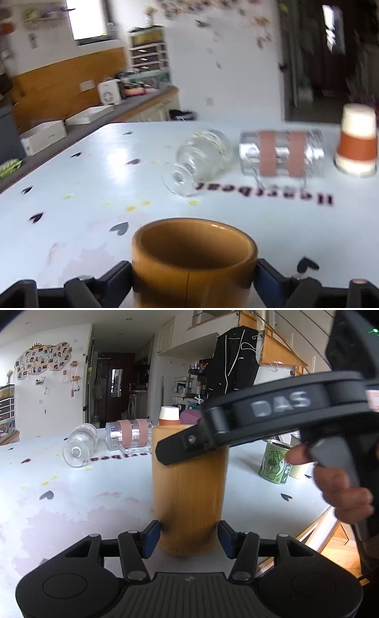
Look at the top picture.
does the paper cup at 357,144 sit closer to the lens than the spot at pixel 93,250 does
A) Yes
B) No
B)
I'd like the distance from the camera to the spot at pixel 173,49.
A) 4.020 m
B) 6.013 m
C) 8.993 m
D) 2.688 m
D)
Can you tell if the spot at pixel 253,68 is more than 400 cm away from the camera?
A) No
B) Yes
A)
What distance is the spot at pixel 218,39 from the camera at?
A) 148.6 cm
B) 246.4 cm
B)
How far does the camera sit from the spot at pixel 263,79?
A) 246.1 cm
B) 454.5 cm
A)
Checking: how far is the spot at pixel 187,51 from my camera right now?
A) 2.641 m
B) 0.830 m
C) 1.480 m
A)
